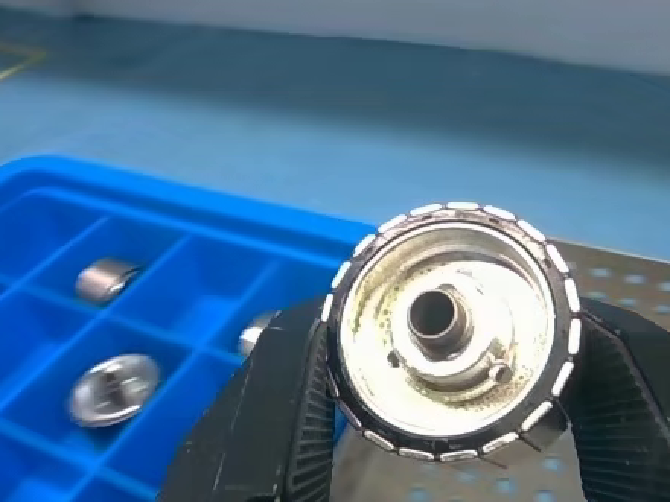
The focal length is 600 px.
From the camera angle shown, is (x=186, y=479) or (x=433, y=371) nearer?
(x=186, y=479)

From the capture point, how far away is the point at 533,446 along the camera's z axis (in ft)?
0.26

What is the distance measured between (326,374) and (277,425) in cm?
1.8

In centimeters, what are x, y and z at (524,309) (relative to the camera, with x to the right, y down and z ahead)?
(2.7, 0.8, 8.5)

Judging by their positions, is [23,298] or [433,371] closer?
[433,371]

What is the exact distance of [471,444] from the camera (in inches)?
3.06

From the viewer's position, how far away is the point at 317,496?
7.0 centimetres

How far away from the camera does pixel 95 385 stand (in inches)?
9.77

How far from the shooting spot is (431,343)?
0.08 metres

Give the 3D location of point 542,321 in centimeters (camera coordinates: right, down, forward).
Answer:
(2.9, 1.0, 8.3)

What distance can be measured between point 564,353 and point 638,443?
16mm

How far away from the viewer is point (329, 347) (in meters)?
0.09

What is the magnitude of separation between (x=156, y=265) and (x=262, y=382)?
8.51 inches

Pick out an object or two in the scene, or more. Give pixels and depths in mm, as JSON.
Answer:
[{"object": "roller", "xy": [453, 329], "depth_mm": 80}]

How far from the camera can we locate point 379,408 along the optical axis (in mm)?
84

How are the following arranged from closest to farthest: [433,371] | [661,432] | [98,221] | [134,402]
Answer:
[661,432], [433,371], [134,402], [98,221]

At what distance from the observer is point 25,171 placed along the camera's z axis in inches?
12.63
